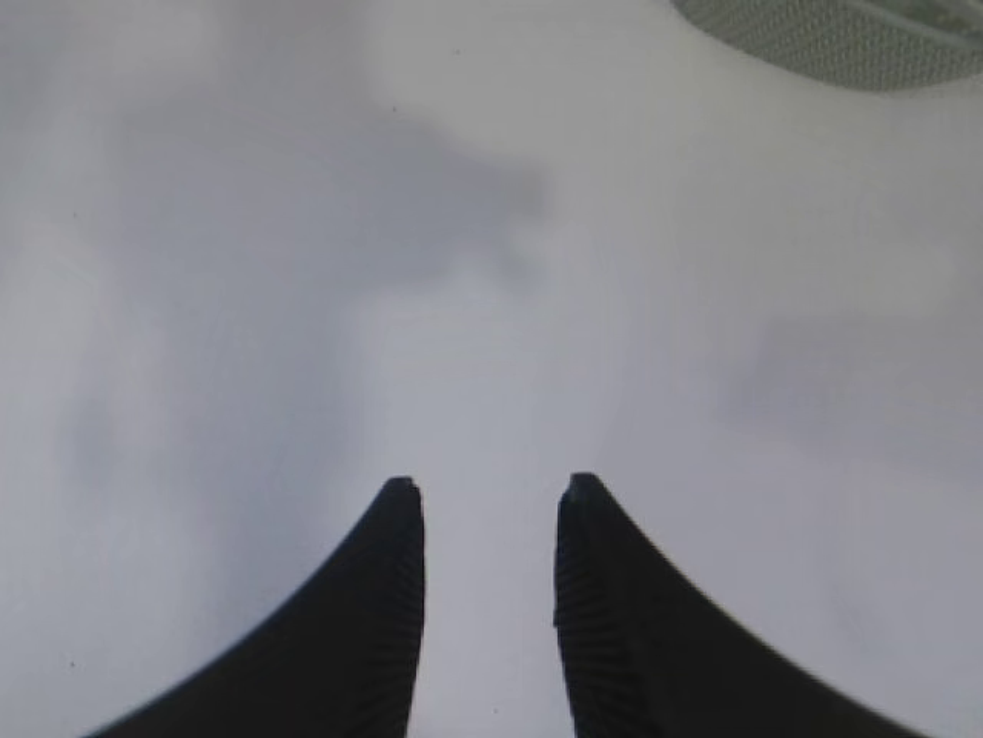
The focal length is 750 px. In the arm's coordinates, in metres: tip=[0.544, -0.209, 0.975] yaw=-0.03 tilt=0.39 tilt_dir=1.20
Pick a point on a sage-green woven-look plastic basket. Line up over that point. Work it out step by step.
Sage-green woven-look plastic basket: pixel (876, 45)
Going straight down, the gripper lands at: (416, 377)
Gap right in the image ~ 0.167 m
Gap up in the image ~ 0.123 m
Image right, in the arm's axes = (cos(yaw), sin(yaw)) = (cos(-0.03), sin(-0.03)) = (1.000, -0.030)
Image up, in the arm's axes = (-sin(yaw), cos(yaw)) = (0.030, 1.000)
Move = gap right * image right + gap up * image up = 0.167 * (1.000, -0.030) + 0.123 * (0.030, 1.000) = (0.171, 0.118) m
Target = tip + move = (0.544, -0.209) + (0.171, 0.118) = (0.715, -0.091) m
Distance to move = sqrt(0.171**2 + 0.118**2) = 0.208 m
Lined up already (within 0.02 m)? 0.208 >= 0.02, so no
